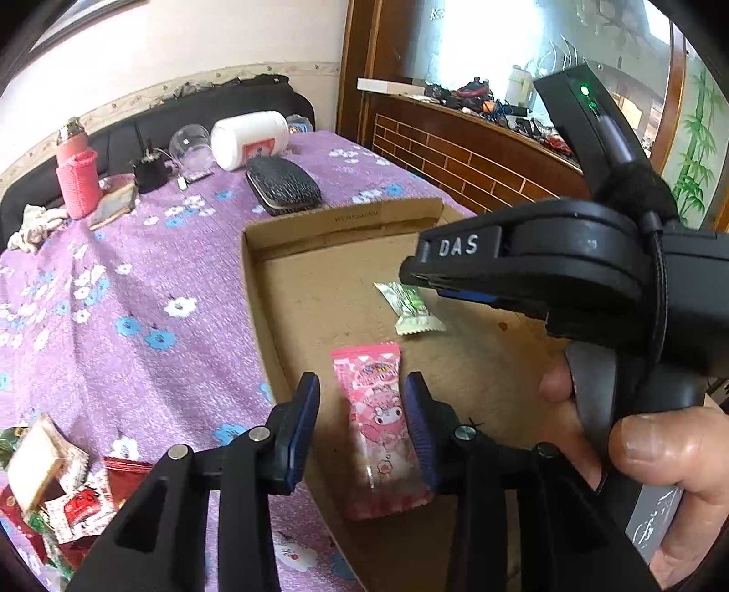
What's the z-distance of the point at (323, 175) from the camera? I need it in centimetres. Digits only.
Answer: 36.1
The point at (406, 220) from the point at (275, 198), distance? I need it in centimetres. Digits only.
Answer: 13.5
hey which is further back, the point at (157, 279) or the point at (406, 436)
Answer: point at (157, 279)
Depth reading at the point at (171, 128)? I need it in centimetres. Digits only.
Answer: 87.2
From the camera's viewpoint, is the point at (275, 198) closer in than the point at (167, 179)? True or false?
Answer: true
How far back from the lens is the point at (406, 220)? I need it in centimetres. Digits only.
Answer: 27.3
